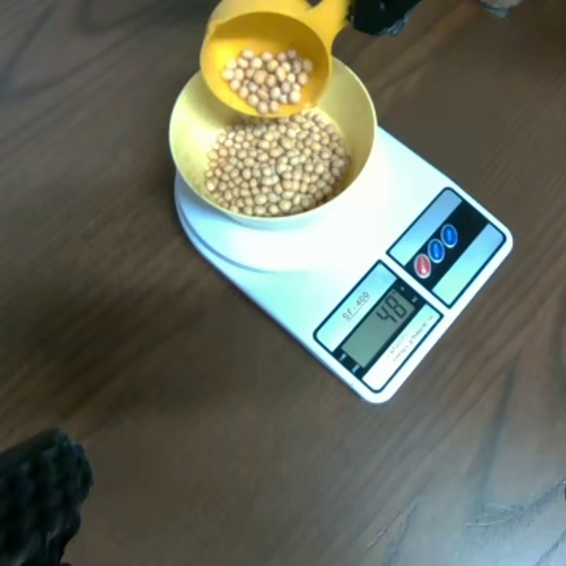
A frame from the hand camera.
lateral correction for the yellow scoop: left
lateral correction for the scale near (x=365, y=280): right
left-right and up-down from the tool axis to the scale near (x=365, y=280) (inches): right by 1 / down by 3
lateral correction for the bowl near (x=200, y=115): left
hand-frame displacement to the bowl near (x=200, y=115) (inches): left by 3 / up by 1 / forward by 10
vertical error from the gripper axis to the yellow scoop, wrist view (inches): up by 3
